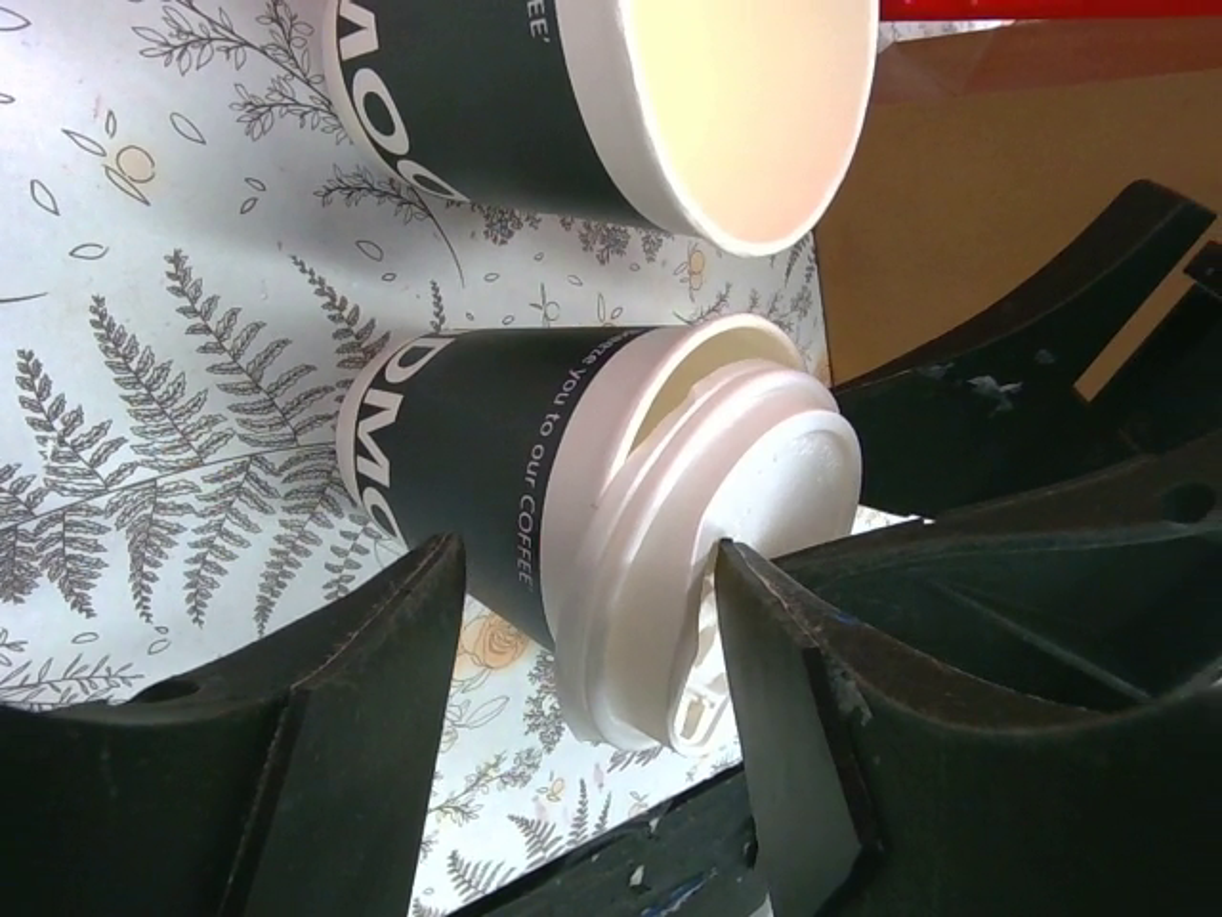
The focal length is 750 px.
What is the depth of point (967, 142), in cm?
31.3
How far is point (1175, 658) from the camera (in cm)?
14.3
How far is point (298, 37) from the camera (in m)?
0.179
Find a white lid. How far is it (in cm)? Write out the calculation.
Position in the image: (753, 463)
Endpoints: (594, 740), (805, 375)
Size in the image = √((805 - 594)² + (740 - 375)²) = 422 px
Physical size ≈ 8.6 cm
Distance = focal length × physical size / size in the image = 750 × 8.6 / 422 = 15.3 cm
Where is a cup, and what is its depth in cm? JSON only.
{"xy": [592, 459], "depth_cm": 13.8}
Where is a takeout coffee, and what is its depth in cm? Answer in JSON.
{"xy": [646, 125], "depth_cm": 11.7}
